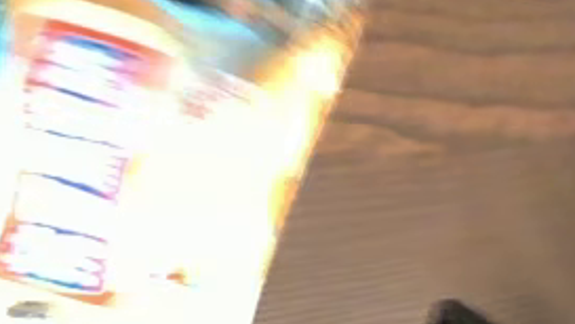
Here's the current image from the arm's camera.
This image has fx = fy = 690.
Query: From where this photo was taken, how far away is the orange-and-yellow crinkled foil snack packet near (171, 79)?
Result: around 18.0 cm
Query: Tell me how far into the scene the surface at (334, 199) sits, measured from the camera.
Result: around 32.1 cm
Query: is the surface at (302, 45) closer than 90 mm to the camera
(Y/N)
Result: N
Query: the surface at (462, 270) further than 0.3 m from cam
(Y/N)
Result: Y
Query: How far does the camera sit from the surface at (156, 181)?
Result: around 18.4 cm
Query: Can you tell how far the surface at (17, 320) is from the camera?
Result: around 18.1 cm
